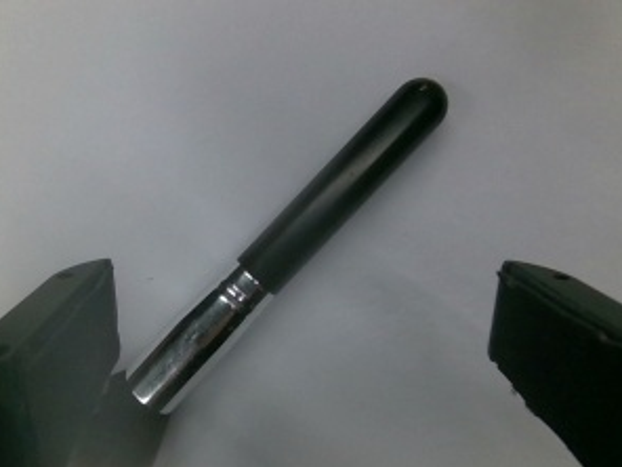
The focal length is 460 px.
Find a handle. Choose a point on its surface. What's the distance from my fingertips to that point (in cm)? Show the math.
Where the fingertips would meet: pixel (297, 278), depth ≈ 11.2 cm
Handle: pixel (408, 116), depth ≈ 13.2 cm
Forward = object depth - fingertip depth = 13.2 - 11.2 = 2.0 cm
Right of the fingertips ≈ 3.4 cm
Down from the fingertips ≈ -4.6 cm
Distance = sqrt(forward^2 + right^2 + down^2) = sqrt(2.0^2 + 3.4^2 + (-4.6)^2) = 6.1 cm
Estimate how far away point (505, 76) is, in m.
0.142
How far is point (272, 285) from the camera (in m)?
0.139
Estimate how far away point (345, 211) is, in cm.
13.8
